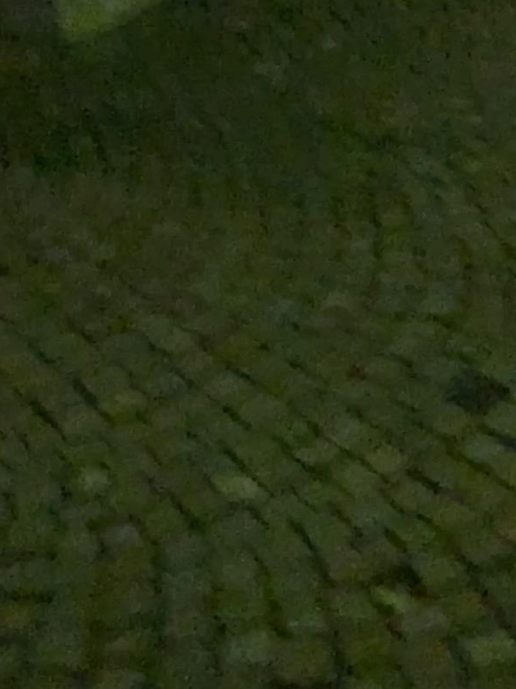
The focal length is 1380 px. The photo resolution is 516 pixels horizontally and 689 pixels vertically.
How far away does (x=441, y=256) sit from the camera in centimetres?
331

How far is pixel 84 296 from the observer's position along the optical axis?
3.31 metres

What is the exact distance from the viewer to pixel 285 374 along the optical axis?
2889 mm

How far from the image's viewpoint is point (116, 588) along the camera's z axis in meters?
2.38

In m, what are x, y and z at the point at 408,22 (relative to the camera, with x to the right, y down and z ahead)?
(0.51, -1.08, 4.52)

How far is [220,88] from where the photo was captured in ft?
14.4

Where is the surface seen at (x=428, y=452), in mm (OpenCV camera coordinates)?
(321, 200, 2606)

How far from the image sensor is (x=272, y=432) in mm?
2695

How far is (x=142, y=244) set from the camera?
11.6ft

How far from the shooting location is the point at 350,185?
3.71 meters

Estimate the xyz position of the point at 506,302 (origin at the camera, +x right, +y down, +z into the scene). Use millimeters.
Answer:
(562, -93, 3093)

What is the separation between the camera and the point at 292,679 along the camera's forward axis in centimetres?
215
